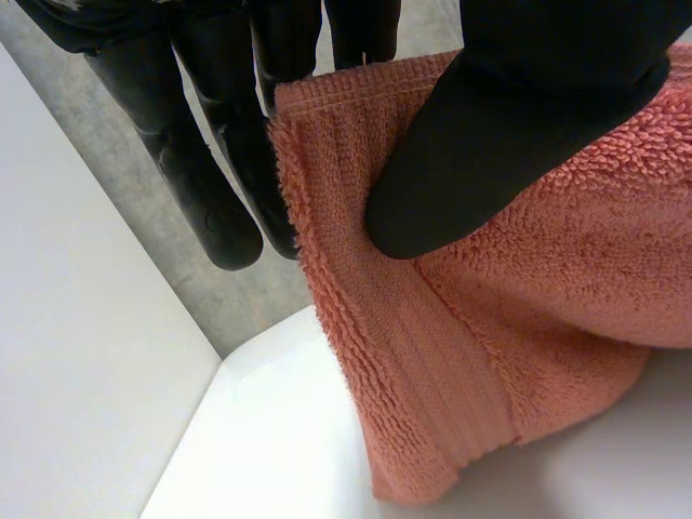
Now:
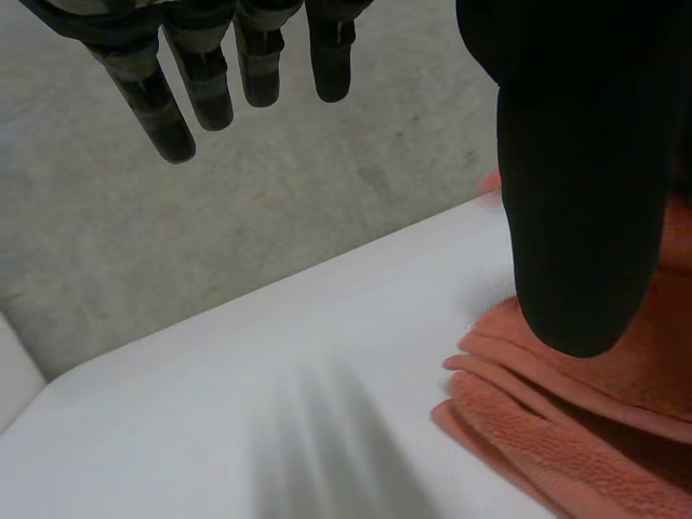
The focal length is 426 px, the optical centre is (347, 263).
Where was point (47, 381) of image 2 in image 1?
[222, 359]
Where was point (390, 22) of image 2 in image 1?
out of view
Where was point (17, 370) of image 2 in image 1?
[198, 347]
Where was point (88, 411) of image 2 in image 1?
[275, 375]
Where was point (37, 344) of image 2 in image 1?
[208, 323]
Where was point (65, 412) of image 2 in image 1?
[252, 379]
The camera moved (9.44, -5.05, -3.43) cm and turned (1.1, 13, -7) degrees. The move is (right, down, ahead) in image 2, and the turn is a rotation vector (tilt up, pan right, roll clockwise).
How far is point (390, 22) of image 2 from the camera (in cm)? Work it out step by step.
Match in image 1: out of view, so can't triangulate
Estimated depth ≈ 66.9 cm
